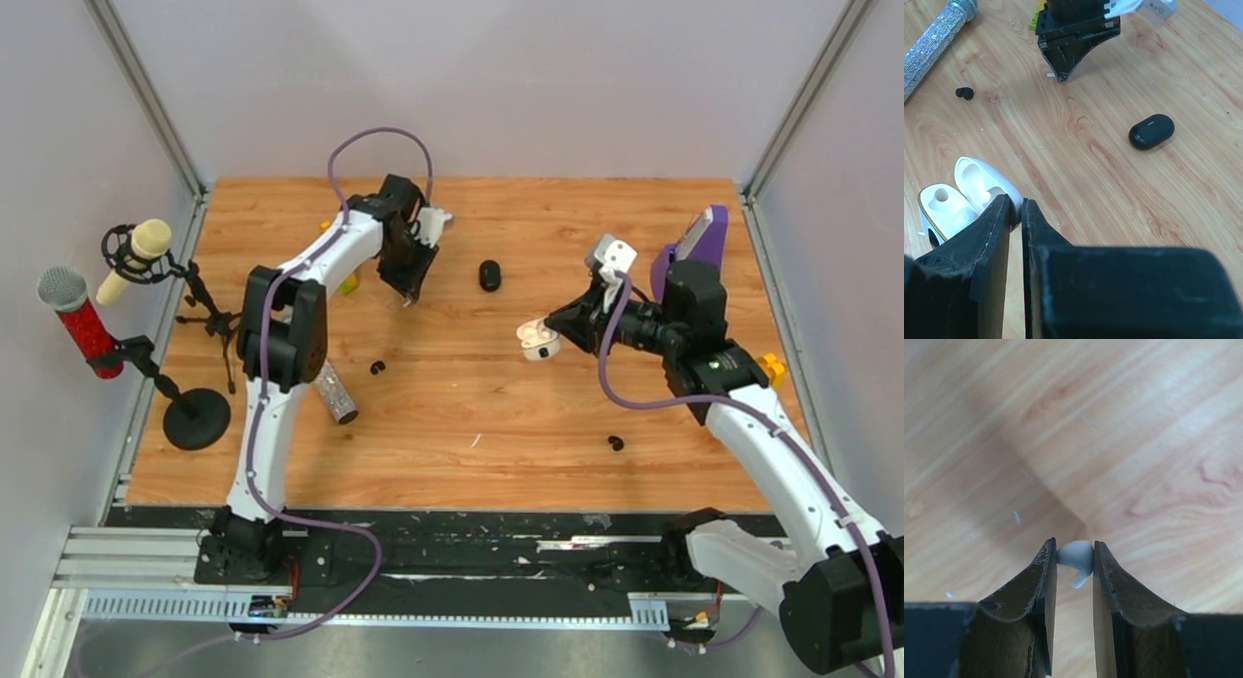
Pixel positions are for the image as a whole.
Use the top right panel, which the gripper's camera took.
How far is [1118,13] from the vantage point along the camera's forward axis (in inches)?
13.65

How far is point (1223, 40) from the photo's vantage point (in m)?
0.544

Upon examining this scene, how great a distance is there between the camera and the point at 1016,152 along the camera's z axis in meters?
0.414

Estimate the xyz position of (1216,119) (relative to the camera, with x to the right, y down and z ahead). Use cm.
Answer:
(20.5, -7.4, 47.4)

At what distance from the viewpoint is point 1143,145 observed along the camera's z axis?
42.1cm

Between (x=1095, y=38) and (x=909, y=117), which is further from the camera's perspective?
(x=909, y=117)

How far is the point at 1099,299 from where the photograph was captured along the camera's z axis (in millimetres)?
32

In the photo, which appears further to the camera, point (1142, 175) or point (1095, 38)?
point (1142, 175)

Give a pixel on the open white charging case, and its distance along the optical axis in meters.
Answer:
[947, 207], 0.145 meters

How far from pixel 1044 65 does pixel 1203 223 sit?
323mm

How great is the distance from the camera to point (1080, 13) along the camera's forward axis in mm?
348

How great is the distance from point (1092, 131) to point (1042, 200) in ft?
0.414

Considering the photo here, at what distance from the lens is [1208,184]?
426 millimetres

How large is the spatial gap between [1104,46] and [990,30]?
196mm

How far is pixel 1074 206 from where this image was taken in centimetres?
39.1

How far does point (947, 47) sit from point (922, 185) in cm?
24.9

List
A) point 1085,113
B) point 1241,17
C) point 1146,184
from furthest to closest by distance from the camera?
point 1241,17
point 1085,113
point 1146,184

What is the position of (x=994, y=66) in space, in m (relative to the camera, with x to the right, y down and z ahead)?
(-0.127, -0.167, 0.473)
